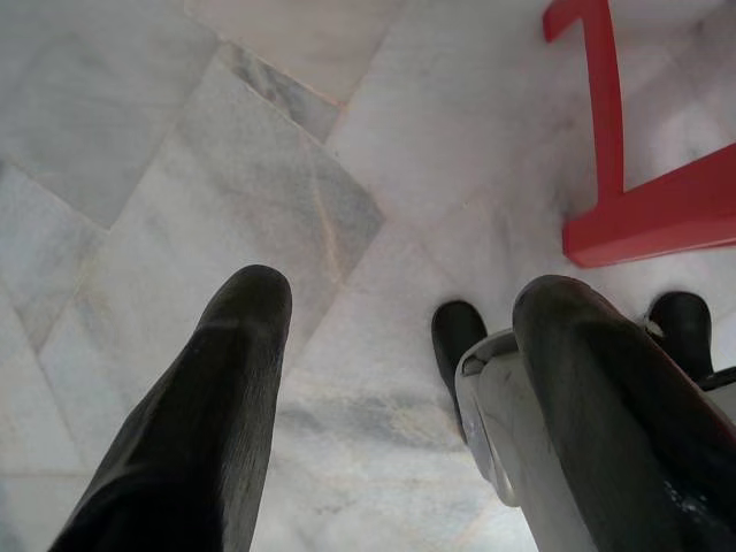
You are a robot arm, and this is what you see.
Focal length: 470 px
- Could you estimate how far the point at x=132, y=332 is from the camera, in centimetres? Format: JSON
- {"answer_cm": 71.3}
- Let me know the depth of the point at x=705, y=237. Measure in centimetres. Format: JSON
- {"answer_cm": 38.8}
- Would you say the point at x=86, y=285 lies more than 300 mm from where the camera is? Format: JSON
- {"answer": true}
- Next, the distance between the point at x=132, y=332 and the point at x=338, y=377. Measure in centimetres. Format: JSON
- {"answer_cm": 33.4}
